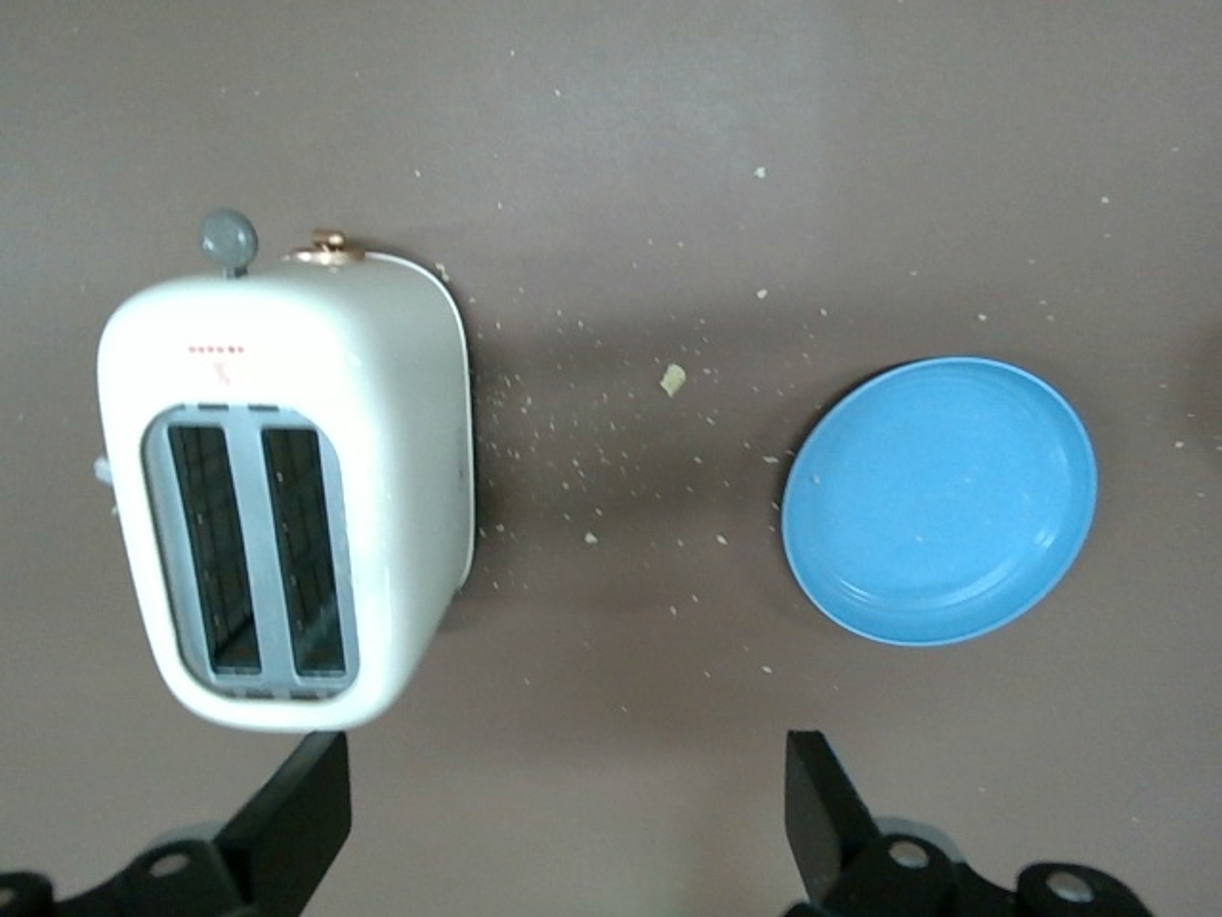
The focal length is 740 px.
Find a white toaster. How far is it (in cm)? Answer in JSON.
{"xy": [287, 507], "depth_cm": 34.5}
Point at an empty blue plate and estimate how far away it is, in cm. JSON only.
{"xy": [940, 501], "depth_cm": 48.6}
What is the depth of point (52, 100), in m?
0.42
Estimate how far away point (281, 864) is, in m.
0.12
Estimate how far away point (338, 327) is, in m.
0.31
